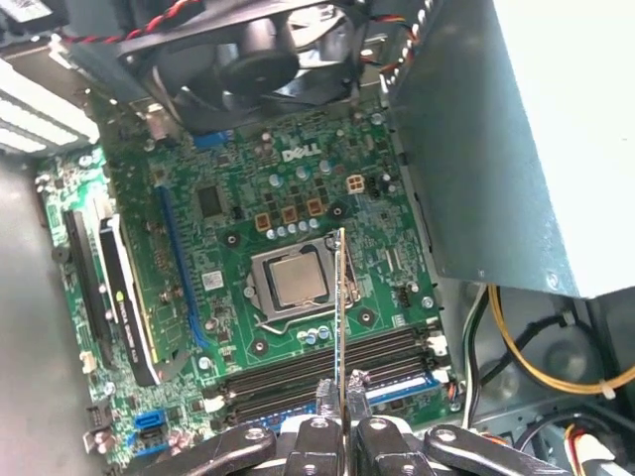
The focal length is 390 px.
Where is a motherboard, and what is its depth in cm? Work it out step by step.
Position in the image: (194, 252)
Endpoints: (64, 286), (421, 234)
Size in the image = √((421 − 64)² + (286 − 234)²) = 361 px
True size ≈ 24.9 cm
Distance from the camera = focal length × true size ÷ size in the image = 390 × 24.9 ÷ 361 = 26.9 cm
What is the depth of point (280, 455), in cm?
10.3
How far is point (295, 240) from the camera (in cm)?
26.9
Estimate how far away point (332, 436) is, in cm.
10.6
